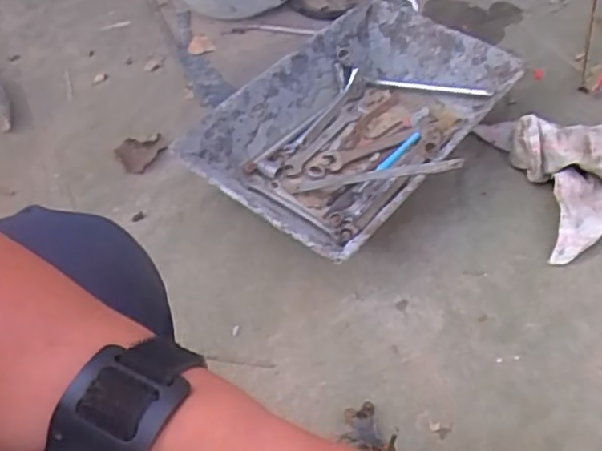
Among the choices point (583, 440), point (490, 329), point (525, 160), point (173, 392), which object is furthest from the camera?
point (525, 160)

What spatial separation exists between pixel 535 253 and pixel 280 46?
0.605 meters

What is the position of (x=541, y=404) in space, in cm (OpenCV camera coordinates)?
(27.5, 20.4, 70.8)

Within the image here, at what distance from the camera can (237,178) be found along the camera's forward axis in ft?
3.032

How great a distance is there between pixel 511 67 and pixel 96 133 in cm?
65.0

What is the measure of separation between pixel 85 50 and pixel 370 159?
0.654 meters

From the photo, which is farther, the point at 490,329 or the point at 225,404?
the point at 490,329

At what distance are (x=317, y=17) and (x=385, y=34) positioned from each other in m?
0.183

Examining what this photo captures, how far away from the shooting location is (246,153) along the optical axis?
3.100ft

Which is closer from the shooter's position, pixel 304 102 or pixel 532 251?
pixel 532 251

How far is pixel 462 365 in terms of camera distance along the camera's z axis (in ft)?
2.465

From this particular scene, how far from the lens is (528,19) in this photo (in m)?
1.046

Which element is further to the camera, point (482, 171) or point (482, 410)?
point (482, 171)

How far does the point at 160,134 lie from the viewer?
1.024 m

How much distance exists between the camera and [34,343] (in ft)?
0.766

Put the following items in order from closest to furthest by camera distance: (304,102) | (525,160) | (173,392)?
(173,392)
(525,160)
(304,102)

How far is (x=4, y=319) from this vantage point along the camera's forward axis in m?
0.239

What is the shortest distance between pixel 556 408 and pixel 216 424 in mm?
598

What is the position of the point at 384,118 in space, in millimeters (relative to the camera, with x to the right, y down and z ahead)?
(131, -167, 967)

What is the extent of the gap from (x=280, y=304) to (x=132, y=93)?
52.7 cm

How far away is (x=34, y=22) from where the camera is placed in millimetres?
1261

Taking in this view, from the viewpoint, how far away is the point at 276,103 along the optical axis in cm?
94.0

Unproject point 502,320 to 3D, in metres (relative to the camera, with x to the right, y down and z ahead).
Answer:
(0.251, 0.119, 0.772)
